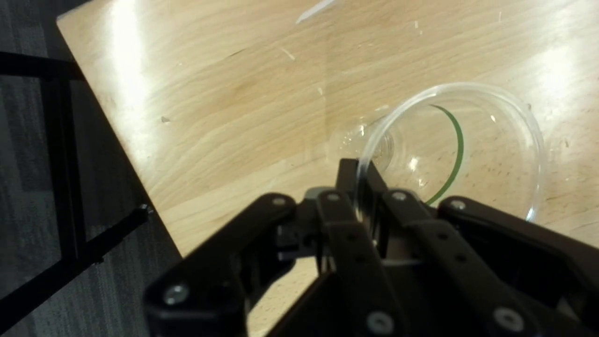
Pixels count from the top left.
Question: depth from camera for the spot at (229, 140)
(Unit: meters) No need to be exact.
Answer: The spot at (229, 140) sits about 0.26m away.

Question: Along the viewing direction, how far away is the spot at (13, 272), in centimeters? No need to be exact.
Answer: Maybe 124cm.

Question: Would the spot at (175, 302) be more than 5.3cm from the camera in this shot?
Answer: Yes

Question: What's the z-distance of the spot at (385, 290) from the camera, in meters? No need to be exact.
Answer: Roughly 0.08m.

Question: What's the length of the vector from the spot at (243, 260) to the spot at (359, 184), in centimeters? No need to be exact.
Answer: 7cm or so.

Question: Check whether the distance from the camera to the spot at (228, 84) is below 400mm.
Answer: Yes

